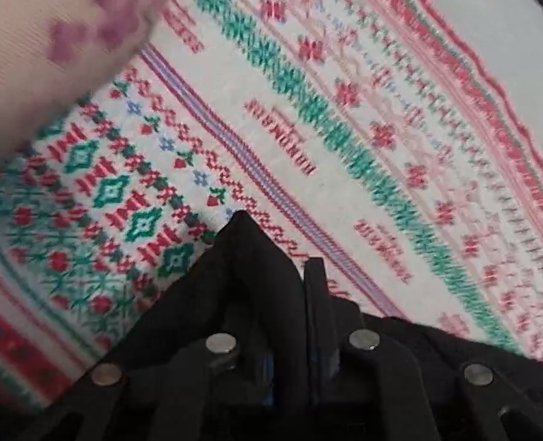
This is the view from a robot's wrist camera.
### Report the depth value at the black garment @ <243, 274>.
The black garment @ <243, 274> sits about 4.2in away.

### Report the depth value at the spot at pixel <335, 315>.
The spot at pixel <335, 315> sits about 3.7in away.

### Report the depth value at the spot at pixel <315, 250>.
The spot at pixel <315, 250> sits about 6.0in away.

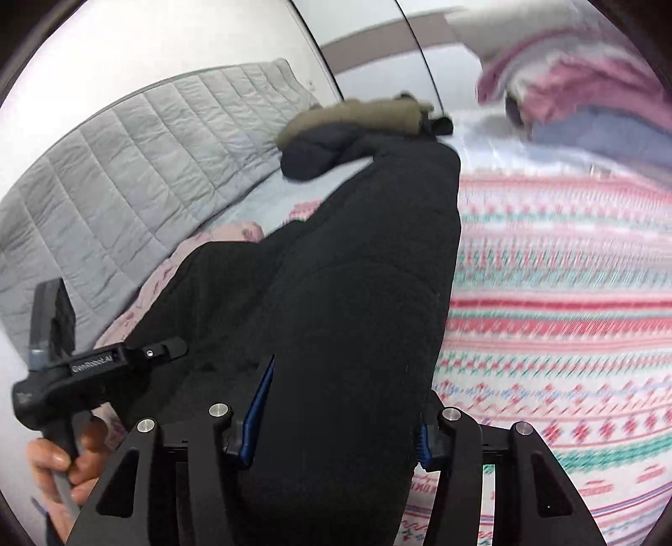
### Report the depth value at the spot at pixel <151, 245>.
The spot at pixel <151, 245> sits about 24.0in away.

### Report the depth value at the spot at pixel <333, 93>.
The spot at pixel <333, 93> sits about 61.9in away.

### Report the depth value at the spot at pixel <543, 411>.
The spot at pixel <543, 411> sits about 5.7in away.

